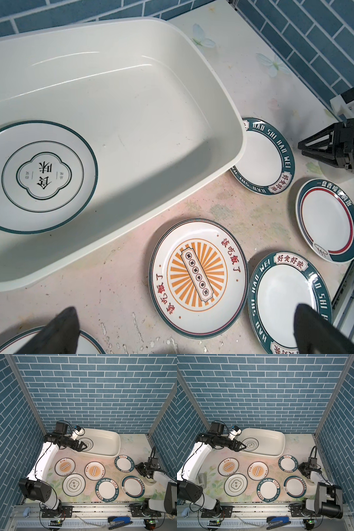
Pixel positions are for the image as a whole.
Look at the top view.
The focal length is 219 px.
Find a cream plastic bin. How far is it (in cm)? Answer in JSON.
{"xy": [138, 110], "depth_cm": 44.7}
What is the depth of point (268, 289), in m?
0.418
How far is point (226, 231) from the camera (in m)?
0.414
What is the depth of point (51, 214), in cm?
34.5
